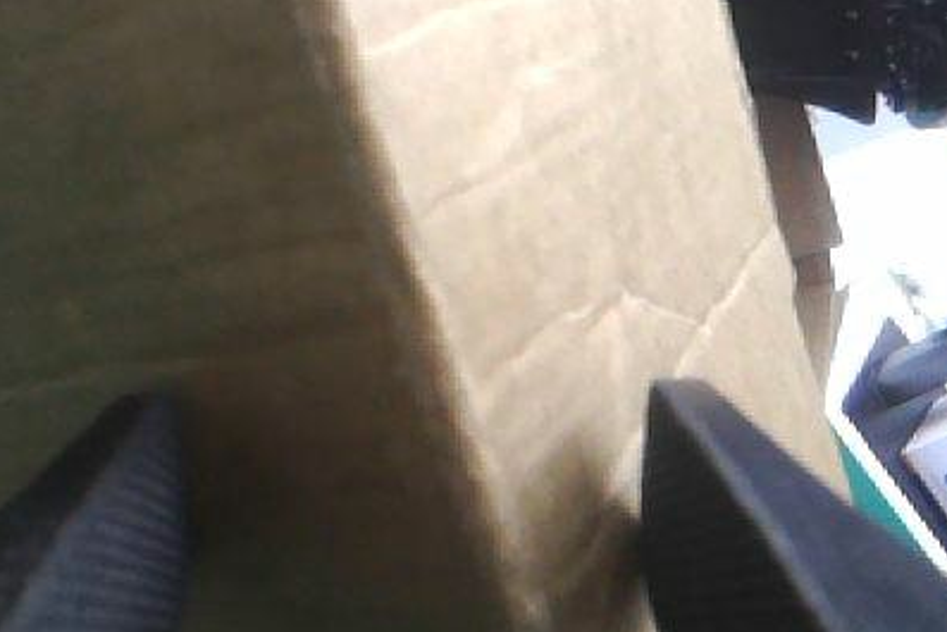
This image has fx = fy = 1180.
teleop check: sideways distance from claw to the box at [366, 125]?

0.5 cm left

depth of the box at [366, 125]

10.0 cm

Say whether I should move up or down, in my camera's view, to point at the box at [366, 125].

Up

